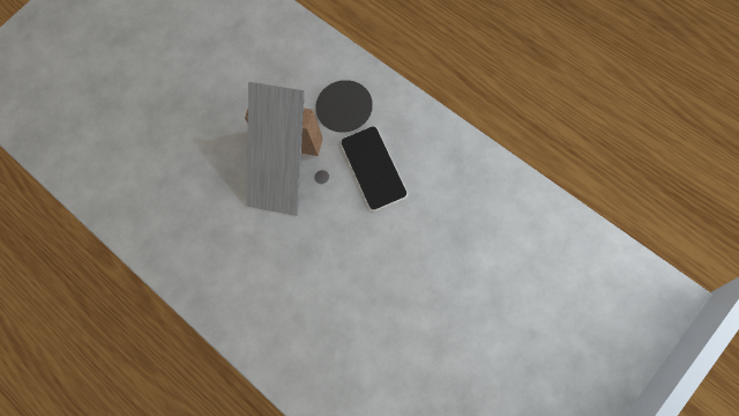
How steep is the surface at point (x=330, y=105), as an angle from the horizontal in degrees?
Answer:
0°
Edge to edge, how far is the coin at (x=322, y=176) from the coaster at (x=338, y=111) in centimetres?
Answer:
7.5 centimetres
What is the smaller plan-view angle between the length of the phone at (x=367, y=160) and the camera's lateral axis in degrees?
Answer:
67°
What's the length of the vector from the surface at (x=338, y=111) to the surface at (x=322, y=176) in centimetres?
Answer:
12.3 centimetres
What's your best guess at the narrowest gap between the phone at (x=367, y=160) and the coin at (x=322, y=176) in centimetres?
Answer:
3.8 centimetres
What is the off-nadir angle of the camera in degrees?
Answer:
20°
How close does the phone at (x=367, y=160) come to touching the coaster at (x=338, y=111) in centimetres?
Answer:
0.9 centimetres
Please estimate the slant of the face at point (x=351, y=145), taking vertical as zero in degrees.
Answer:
90°
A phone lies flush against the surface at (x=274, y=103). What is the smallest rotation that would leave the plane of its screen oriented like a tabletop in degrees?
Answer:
44°
